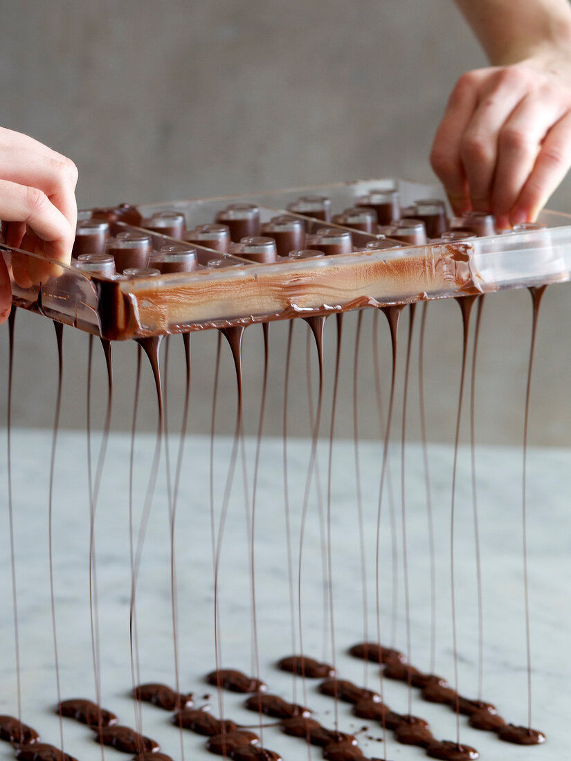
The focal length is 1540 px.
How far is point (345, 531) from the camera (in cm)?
121.1
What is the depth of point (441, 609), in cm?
108.6
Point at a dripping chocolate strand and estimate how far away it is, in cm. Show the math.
Pixel: (465, 326)
Edge pixels: (456, 740), (465, 296)
Size in pixels = sqrt((465 - 456)^2 + (740 - 296)^2) = 444 px
Physical size: about 25.0 cm
Distance from the camera = focal length * physical size / size in pixels = 1540 * 25.0 / 444 = 86.7 cm
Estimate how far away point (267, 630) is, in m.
1.07
